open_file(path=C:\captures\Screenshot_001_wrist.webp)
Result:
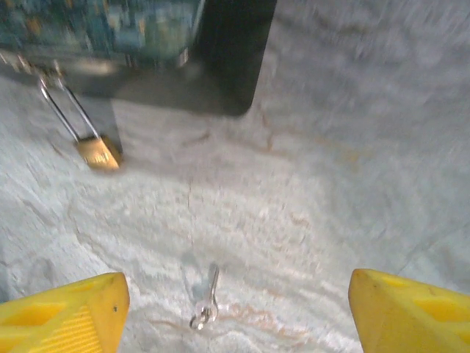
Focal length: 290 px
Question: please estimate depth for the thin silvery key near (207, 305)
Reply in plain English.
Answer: About 7.5 inches from the camera.

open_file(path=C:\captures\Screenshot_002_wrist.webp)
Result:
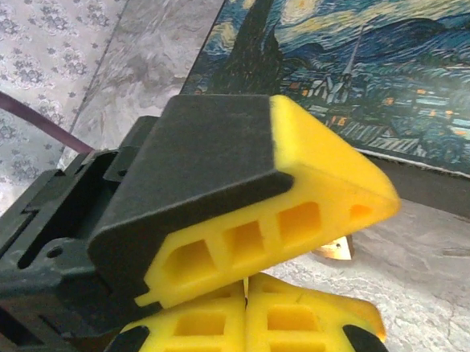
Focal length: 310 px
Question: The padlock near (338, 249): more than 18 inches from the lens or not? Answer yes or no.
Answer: no

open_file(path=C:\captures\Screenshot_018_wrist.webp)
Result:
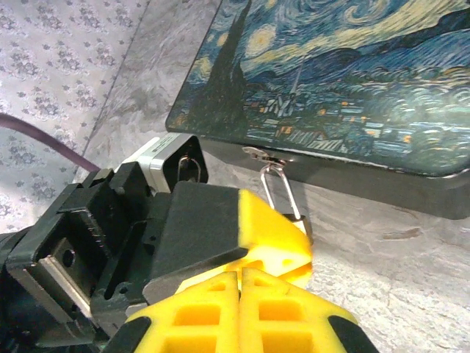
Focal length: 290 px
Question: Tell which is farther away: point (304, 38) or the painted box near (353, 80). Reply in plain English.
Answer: Point (304, 38) lies farther out.

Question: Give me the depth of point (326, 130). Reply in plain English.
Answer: Estimated at 6.4 inches.

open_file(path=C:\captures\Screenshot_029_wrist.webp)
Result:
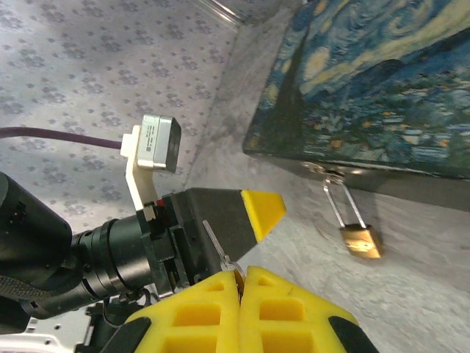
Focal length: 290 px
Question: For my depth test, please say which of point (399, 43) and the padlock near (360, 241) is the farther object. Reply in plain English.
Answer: The padlock near (360, 241) is further.

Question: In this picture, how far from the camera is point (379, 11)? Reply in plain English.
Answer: 8.0 inches or so.

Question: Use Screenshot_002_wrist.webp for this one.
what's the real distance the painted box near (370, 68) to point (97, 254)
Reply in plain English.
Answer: Looks like 6.0 inches.

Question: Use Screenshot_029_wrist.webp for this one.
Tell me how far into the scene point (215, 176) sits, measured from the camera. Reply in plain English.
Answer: 23.3 inches.

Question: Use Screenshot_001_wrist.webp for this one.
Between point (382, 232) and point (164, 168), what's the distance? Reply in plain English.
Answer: Straight line: 5.9 inches.

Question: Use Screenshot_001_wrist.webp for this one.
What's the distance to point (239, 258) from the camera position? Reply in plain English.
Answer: Point (239, 258) sits about 7.3 inches away.

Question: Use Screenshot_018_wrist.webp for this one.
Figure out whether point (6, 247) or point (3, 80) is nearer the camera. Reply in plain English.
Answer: Point (6, 247), I think.

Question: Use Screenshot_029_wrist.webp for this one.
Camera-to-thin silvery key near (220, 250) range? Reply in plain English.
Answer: Estimated at 6.9 inches.

